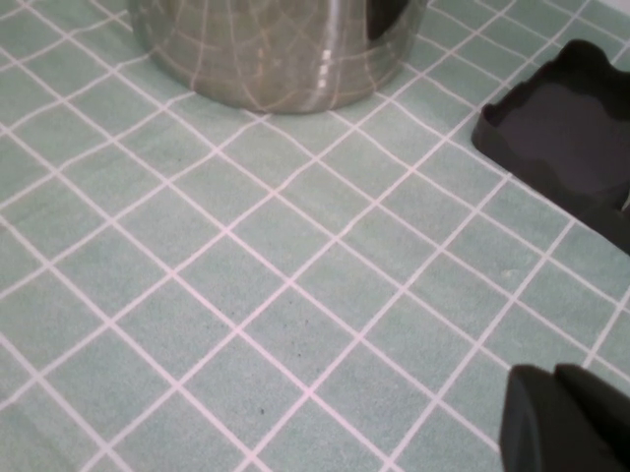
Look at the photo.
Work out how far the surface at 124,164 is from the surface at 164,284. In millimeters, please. 85
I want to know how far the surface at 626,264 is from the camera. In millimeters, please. 342
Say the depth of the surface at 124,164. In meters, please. 0.342
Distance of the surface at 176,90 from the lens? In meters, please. 0.382
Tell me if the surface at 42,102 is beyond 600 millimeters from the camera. Nope
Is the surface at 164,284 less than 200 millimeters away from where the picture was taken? Nope
